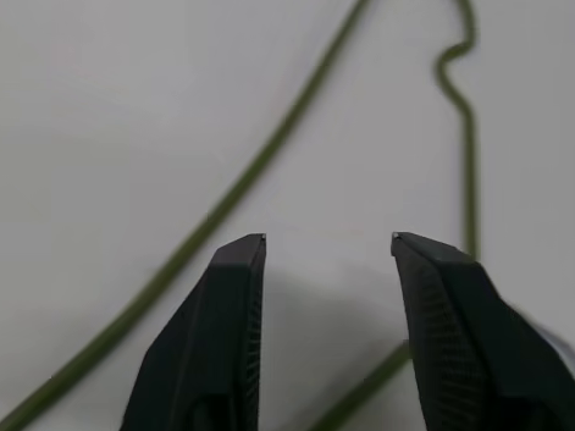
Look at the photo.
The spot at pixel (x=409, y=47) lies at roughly 19 cm from the camera.
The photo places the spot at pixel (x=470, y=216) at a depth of 15 cm.
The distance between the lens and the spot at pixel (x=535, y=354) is 6 cm.
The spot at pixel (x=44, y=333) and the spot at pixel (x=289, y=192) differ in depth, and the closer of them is the spot at pixel (x=44, y=333).
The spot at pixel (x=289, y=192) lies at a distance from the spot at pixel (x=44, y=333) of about 7 cm.
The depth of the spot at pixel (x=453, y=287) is 7 cm.
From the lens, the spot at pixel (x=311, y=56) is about 17 cm away.
